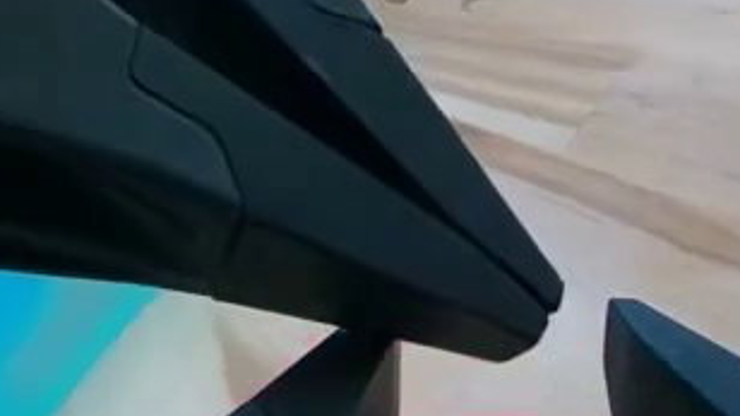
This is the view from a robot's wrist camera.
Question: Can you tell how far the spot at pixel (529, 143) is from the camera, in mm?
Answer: approximately 230mm

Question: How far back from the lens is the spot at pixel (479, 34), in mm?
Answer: approximately 294mm

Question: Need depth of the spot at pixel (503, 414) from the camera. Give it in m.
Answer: approximately 0.175m

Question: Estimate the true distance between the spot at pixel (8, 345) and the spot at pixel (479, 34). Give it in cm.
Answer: approximately 21.8cm

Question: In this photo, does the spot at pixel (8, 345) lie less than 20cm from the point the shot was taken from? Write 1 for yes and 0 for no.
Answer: 0

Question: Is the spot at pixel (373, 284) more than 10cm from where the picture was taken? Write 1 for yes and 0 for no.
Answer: 0

